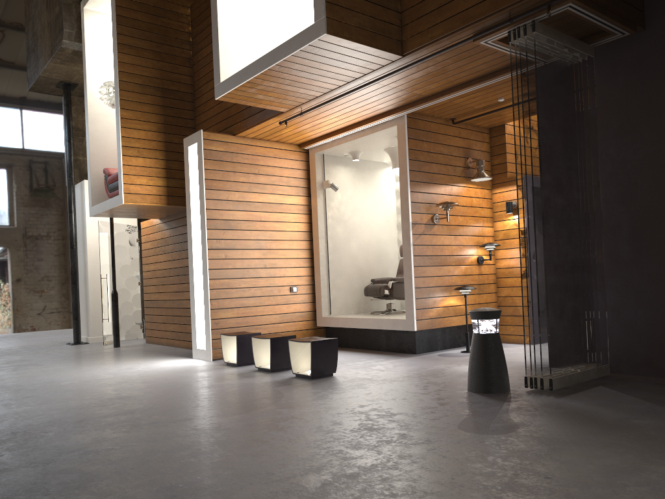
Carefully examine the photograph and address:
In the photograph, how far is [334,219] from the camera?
8.81 meters

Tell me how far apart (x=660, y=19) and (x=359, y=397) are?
415 centimetres

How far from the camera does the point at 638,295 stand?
5.18 m

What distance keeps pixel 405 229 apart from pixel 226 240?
244 centimetres

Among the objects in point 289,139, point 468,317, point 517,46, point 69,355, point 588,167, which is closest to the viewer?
point 517,46

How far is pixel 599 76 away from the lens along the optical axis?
5396 millimetres

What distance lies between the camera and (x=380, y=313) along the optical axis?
8.50m

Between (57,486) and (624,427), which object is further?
(624,427)

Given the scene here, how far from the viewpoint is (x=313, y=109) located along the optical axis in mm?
6676

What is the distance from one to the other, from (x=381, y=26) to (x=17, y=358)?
7.57 meters

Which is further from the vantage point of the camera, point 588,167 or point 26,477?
point 588,167

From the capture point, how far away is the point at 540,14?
4534mm

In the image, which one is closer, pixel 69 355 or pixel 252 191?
pixel 252 191

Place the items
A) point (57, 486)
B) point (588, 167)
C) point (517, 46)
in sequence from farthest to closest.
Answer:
1. point (588, 167)
2. point (517, 46)
3. point (57, 486)

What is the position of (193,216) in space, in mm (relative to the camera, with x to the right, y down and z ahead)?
(-1922, -858, 7937)

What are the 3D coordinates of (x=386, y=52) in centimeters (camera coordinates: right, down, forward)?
(50, -208, 532)

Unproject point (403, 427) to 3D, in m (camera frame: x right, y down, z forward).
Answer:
(0.46, 0.97, 3.74)

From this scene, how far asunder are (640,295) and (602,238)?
0.61m

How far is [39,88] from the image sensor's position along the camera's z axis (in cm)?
1136

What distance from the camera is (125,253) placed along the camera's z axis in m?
11.4

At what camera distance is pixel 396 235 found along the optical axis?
9625 millimetres

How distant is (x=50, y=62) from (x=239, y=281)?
226 inches

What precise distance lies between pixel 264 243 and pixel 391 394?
12.9ft
